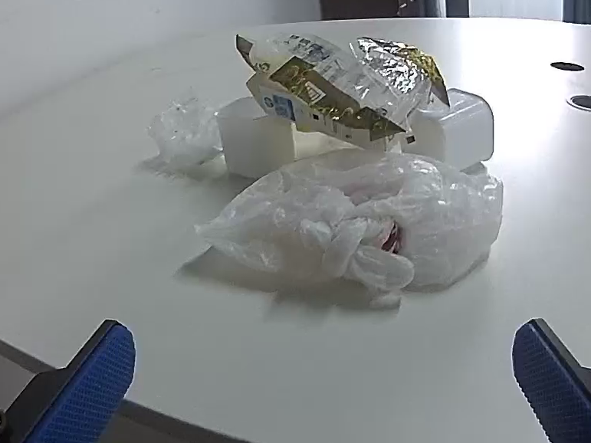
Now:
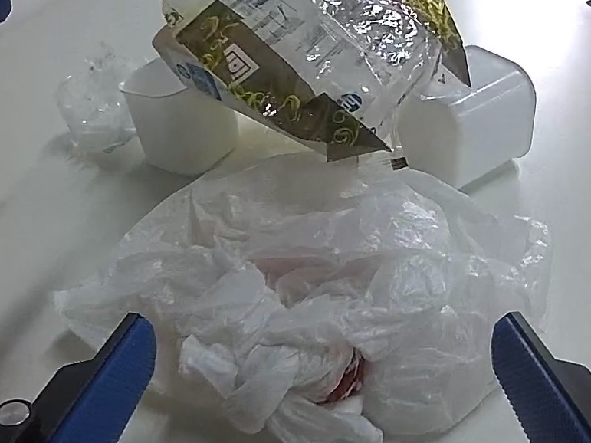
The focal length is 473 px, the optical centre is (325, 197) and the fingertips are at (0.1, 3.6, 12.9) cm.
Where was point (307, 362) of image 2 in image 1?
[371, 224]
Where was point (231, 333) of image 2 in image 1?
[328, 214]
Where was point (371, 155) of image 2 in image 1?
[394, 137]
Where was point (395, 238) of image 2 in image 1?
[411, 169]
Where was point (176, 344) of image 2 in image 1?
[292, 231]
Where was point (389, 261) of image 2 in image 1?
[409, 178]
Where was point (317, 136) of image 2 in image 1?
[365, 127]
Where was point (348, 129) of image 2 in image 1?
[382, 122]
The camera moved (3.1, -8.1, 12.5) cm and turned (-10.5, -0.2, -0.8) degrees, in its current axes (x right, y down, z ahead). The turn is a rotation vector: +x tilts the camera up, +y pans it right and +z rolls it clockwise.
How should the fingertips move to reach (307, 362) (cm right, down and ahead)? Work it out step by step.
Same point in image 1: (371, 224)
Lens distortion: small
With the camera's turn undone = (371, 224) rotated by (10.5, 0.2, 0.8) degrees = (373, 138)
Shift in y = 138 - 362 = -224 px
Pixels from centre = 138 - 197 = -59 px
Depth = (focal length * move down - pixels from centre * move ahead) / shift = (473 * (-8.1) - (-59) * 12.5) / (-224) = (-3831.3 - (-737.5)) / (-224) = -3093.8 / (-224) = 13.8 cm
Right of the camera ≈ -0.6 cm
Down from the camera ≈ 5.0 cm
From the fingertips = (right, down, depth) - fingertips = (-0.6, 5.0, 13.8) - (0.1, 3.6, 12.9) = (-0.7, 1.4, 0.9) cm
Would the fingertips close on that exact spot? maybe
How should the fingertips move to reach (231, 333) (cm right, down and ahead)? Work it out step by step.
Same point in image 1: (328, 214)
Lens distortion: small
With the camera's turn undone = (328, 214) rotated by (10.5, 0.2, 0.8) degrees = (330, 127)
Shift in y = 127 - 333 = -206 px
Pixels from centre = 127 - 197 = -70 px
Depth = (focal length * move down - pixels from centre * move ahead) / shift = (473 * (-8.1) - (-70) * 12.5) / (-206) = (-3831.3 - (-875)) / (-206) = -2956.3 / (-206) = 14.4 cm
Right of the camera ≈ -3.0 cm
Down from the camera ≈ 4.3 cm
From the fingertips = (right, down, depth) - fingertips = (-3.0, 4.3, 14.4) - (0.1, 3.6, 12.9) = (-3.1, 0.7, 1.5) cm
Would the fingertips close on that exact spot? maybe
